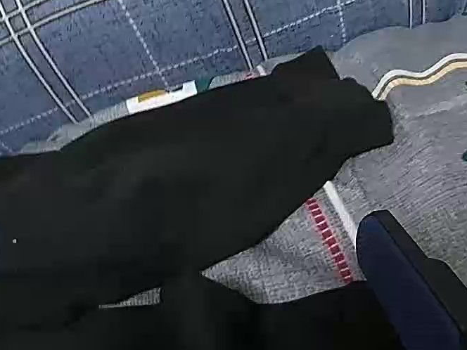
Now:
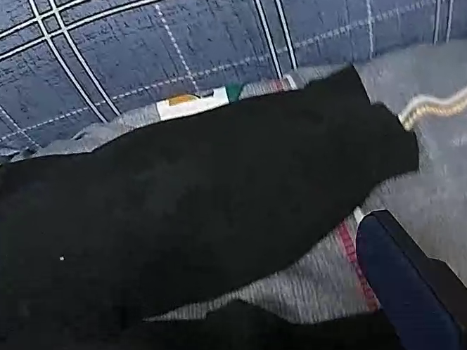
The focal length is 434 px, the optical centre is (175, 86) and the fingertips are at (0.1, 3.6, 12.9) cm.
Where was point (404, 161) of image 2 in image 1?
[378, 134]
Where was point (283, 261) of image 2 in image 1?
[250, 240]
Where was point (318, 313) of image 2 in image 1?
[287, 291]
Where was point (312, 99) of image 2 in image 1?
[279, 81]
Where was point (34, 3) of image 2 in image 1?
[1, 3]
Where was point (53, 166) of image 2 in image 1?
[28, 164]
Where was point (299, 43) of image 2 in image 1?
[268, 33]
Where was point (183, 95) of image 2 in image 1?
[153, 91]
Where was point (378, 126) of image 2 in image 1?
[348, 102]
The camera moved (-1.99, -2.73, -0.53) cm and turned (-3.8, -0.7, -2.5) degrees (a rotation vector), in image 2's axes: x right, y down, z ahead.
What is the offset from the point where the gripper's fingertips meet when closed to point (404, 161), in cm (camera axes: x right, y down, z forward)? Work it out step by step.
Match in image 1: (378, 134)
Lens distortion: too large to triangulate
Depth ≈ 22.1 cm
Right of the camera ≈ 13.1 cm
Down from the camera ≈ 4.3 cm
From the fingertips = (right, down, depth) − fingertips = (13.1, 4.3, 22.1) − (0.1, 3.6, 12.9) = (13.0, 0.7, 9.2) cm
Between the fingers? no
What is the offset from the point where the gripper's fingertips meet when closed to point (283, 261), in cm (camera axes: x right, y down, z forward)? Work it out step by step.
Match in image 1: (250, 240)
Lens distortion: too large to triangulate
Depth ≈ 19.8 cm
Right of the camera ≈ 5.4 cm
Down from the camera ≈ 8.6 cm
From the fingertips = (right, down, depth) − fingertips = (5.4, 8.6, 19.8) − (0.1, 3.6, 12.9) = (5.3, 5.0, 6.9) cm
Between the fingers? no
